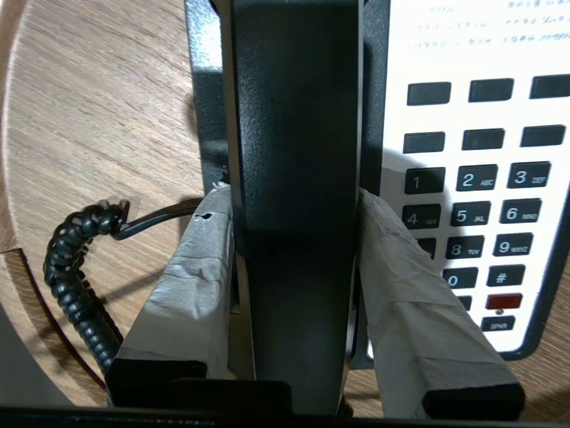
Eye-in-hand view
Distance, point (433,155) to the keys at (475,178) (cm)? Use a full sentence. The segment joining point (433,155) and the keys at (475,178) has a length of 2.0 cm.
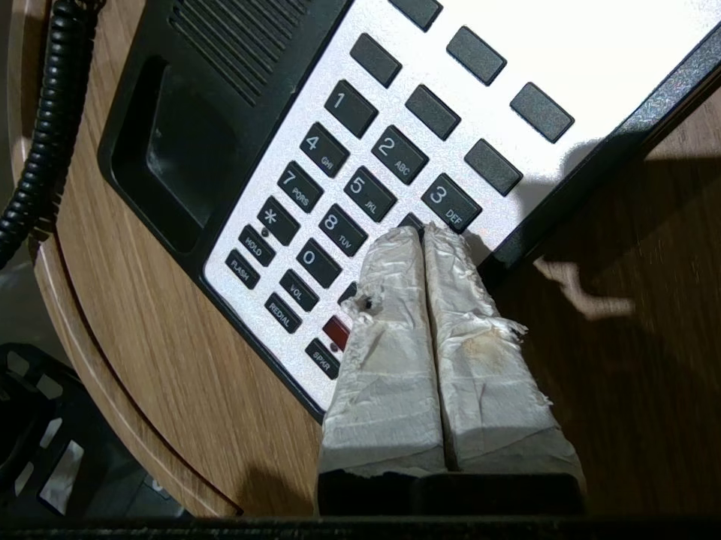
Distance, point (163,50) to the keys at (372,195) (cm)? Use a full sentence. The segment joining point (163,50) and the keys at (372,195) has a length of 9.4 cm.
